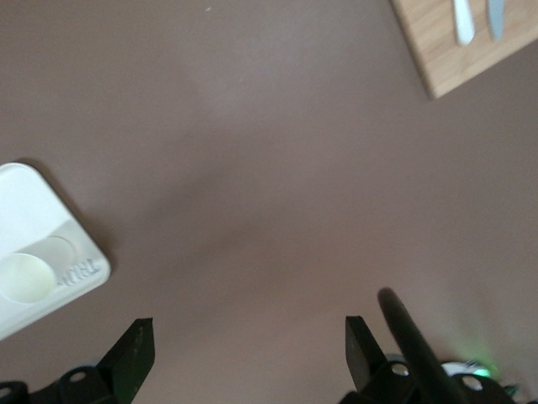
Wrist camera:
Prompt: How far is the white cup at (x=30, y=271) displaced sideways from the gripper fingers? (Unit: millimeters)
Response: Left: 318 mm

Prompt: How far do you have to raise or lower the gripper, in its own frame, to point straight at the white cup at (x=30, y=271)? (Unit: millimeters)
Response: Down: 66 mm

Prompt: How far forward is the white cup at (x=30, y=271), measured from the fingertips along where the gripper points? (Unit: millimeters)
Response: 277 mm

